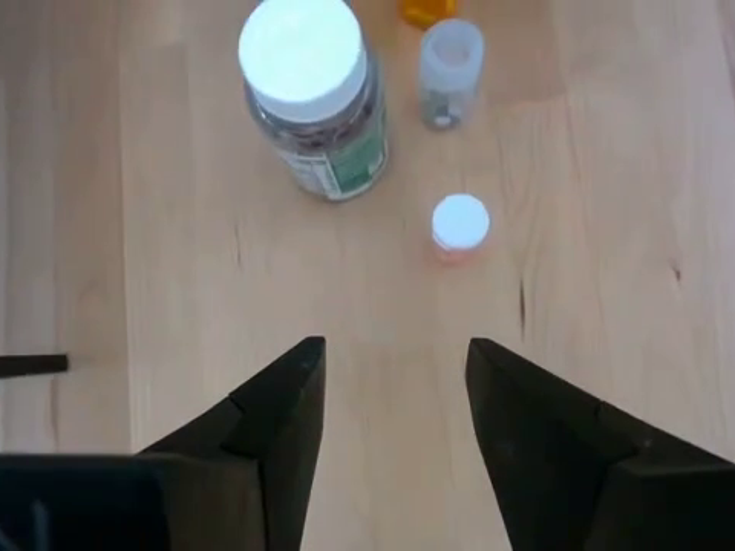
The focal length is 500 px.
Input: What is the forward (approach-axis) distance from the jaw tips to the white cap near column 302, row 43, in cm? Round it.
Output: 12
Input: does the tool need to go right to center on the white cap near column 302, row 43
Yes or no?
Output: No
